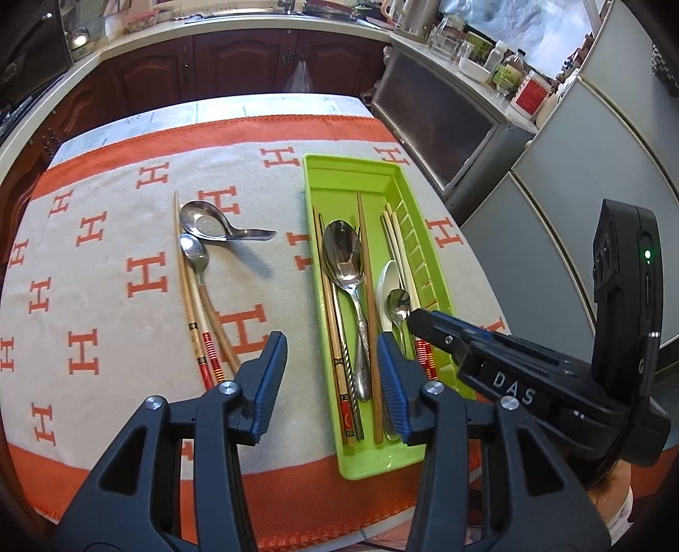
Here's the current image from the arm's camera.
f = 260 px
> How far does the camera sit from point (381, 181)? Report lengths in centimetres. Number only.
30.7
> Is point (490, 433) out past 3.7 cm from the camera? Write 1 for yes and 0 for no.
1
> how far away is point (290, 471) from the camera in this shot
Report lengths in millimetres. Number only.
156
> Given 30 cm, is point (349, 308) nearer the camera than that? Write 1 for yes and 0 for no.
1
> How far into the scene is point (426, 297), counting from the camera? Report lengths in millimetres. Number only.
240
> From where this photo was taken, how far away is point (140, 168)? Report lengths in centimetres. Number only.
26.6
